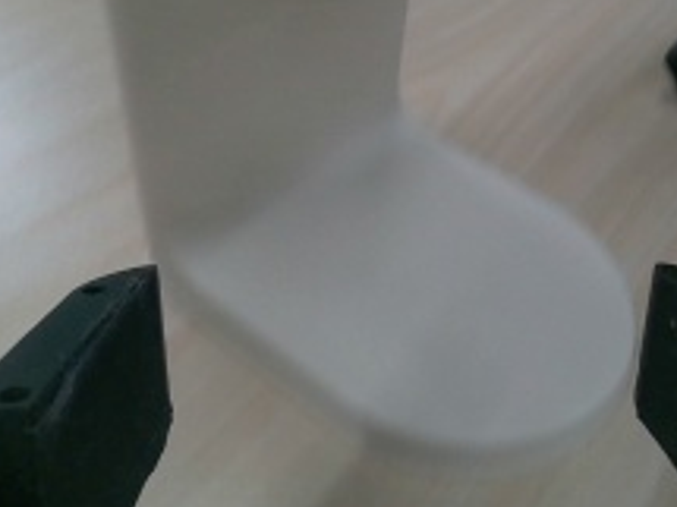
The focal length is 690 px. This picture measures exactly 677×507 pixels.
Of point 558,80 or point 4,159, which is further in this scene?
point 558,80

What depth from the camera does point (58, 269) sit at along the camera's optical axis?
0.204m

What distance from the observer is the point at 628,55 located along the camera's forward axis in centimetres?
32.3

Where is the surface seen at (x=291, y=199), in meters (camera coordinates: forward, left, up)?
(0.222, 0.015, 0.017)

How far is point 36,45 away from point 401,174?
0.174m

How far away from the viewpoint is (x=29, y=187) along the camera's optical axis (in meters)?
0.229

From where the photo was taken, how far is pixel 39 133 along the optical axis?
0.820 ft

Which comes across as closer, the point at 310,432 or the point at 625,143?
the point at 310,432

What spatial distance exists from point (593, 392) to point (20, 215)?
0.594ft

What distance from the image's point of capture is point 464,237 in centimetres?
21.3

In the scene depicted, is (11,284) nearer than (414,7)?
Yes

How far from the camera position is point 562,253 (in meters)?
0.210

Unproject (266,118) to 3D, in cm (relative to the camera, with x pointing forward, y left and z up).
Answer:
(20.3, 2.2, 4.0)

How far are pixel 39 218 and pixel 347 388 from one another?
0.385 feet

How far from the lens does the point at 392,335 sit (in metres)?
0.184

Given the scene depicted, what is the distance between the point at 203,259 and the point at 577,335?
10.9 centimetres

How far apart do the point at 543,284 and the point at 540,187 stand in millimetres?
59

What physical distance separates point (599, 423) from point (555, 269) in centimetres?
4.9

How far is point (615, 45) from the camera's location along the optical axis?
329mm

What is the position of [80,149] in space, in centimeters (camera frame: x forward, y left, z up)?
(24.3, 9.2, 3.7)

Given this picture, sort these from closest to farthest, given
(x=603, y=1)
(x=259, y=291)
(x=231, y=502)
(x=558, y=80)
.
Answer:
(x=231, y=502), (x=259, y=291), (x=558, y=80), (x=603, y=1)

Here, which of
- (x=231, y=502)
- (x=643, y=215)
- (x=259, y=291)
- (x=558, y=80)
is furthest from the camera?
(x=558, y=80)

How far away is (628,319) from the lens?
19.5cm
